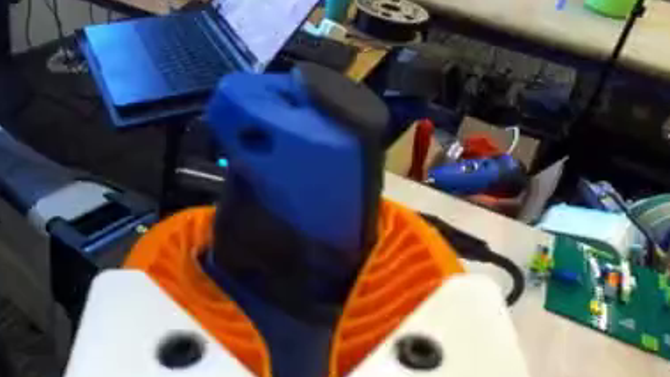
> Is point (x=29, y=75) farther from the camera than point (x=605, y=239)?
yes
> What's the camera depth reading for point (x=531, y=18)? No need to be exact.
around 214 centimetres
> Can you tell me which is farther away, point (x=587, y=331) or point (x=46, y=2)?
point (x=46, y=2)
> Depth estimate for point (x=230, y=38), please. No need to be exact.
around 117 centimetres
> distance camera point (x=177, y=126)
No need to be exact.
around 109 centimetres
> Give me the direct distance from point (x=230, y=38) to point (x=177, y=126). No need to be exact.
around 20 centimetres
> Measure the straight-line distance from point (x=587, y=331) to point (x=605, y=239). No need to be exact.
around 22 centimetres
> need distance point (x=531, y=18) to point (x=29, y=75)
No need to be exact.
around 207 centimetres
